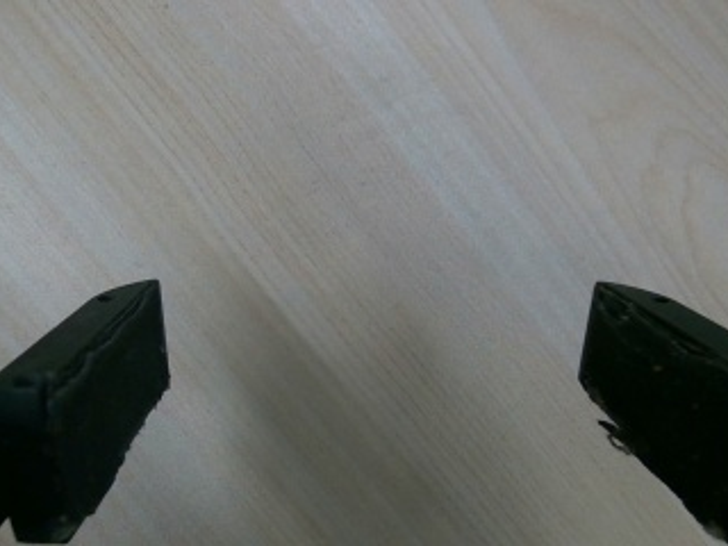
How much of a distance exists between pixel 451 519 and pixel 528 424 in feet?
0.110

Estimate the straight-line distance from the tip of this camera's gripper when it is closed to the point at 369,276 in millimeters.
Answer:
22

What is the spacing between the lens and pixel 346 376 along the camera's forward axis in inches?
5.20

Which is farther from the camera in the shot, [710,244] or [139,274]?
[710,244]

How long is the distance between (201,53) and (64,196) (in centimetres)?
5.2

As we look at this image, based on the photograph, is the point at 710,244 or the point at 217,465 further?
the point at 710,244

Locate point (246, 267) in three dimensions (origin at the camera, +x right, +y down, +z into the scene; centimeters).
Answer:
(-3.1, -0.2, 12.9)

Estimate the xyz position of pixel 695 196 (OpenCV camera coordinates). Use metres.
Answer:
(0.098, -0.023, 0.153)

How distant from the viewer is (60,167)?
4.79 inches

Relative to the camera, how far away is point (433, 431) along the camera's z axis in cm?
13.5

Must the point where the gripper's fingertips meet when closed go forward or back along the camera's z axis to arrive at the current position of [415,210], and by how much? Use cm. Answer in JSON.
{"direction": "forward", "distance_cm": 2.5}

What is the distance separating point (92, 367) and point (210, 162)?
76 millimetres

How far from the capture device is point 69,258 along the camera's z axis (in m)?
0.121

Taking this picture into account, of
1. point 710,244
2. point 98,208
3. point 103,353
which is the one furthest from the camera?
point 710,244

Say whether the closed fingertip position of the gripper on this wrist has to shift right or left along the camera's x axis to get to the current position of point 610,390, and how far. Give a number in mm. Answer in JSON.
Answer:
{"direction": "right", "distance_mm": 40}

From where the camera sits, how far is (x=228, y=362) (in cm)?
12.7

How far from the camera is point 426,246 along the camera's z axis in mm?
138

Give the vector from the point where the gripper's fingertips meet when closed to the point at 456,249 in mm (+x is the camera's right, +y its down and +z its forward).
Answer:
(24, -13, 26)

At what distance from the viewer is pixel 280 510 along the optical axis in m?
0.127

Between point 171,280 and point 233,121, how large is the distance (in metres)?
0.045

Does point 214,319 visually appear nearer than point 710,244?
Yes

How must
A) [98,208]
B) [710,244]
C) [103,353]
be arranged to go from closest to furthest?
[103,353]
[98,208]
[710,244]

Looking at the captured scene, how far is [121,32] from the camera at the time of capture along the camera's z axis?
12.6cm

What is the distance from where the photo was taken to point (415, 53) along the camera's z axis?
140 mm

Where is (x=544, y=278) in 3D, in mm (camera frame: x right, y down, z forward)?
(51, 2, 143)

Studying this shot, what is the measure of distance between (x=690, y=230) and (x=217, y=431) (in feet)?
0.481

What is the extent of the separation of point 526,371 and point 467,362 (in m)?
0.017
